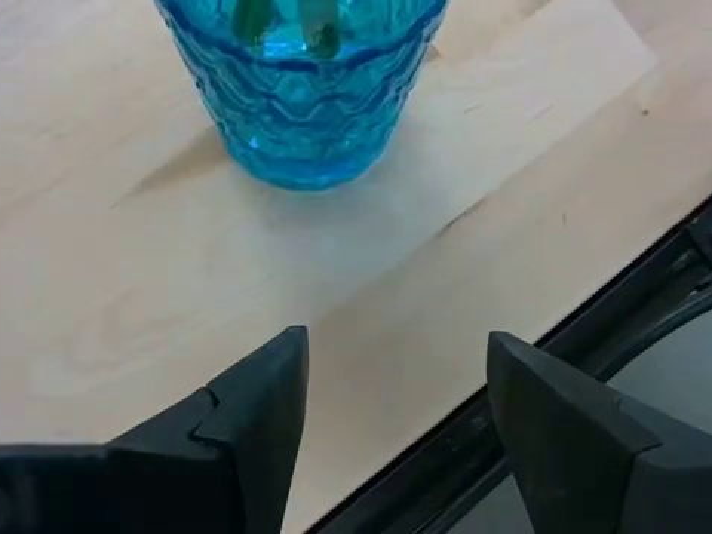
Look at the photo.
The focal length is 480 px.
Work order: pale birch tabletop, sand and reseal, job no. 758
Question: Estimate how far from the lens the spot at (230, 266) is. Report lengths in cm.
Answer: Its depth is about 16.4 cm.

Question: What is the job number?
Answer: The job number is 758.

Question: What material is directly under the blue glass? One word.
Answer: Wood

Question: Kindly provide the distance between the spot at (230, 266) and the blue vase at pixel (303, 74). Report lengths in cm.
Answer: About 8.6 cm apart.

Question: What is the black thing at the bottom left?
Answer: A gripper finger

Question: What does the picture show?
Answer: A textured blue glass container with green stem-like things in it stands on a pale wooden surface, with two black gripper fingers in the foreground.

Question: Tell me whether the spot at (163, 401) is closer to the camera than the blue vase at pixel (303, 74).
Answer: no

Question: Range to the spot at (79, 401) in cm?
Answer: Close to 15.5 cm.

